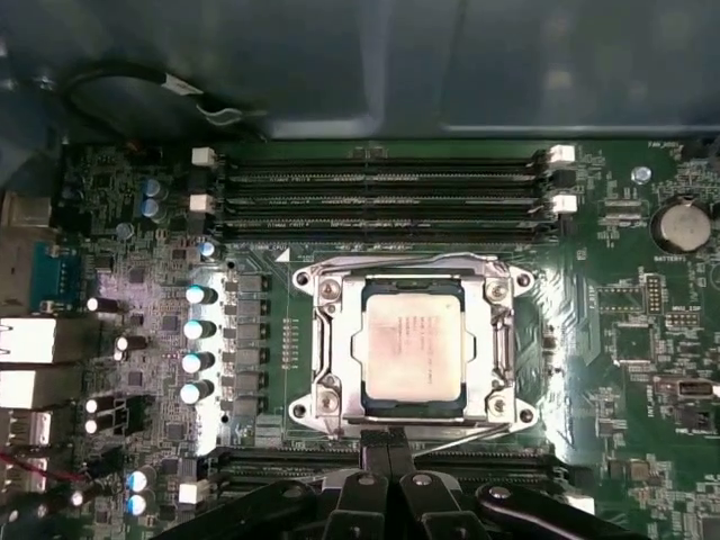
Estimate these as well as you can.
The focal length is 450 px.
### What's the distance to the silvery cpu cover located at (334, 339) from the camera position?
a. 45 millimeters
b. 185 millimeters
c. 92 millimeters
b

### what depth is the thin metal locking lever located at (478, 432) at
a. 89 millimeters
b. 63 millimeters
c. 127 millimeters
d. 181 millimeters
d

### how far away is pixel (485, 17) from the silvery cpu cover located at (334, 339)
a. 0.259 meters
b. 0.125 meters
b

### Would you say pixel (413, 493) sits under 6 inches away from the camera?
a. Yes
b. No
a

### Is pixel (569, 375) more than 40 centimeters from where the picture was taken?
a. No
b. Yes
a

